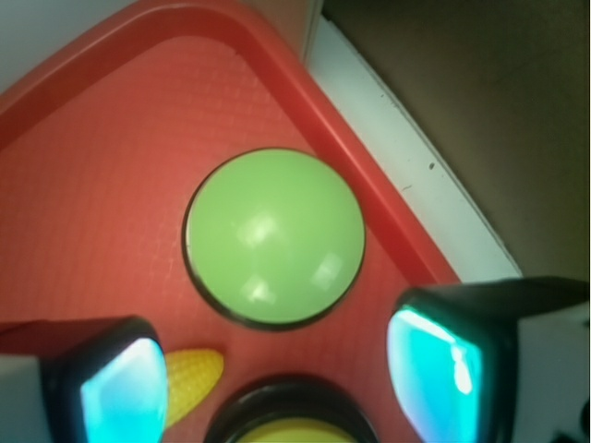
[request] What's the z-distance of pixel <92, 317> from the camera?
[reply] It's 0.146 metres away.
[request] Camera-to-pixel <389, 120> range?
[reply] Somewhere near 0.174 metres.
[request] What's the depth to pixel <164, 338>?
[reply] Roughly 0.148 metres.
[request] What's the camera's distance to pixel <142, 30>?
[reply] 0.156 metres from the camera.
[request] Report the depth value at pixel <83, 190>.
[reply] I'd say 0.152 metres.
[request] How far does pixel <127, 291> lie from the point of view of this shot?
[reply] Looks like 0.149 metres.
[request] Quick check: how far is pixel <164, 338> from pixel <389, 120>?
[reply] Roughly 0.169 metres.
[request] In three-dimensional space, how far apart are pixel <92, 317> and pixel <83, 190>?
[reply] It's about 0.064 metres.
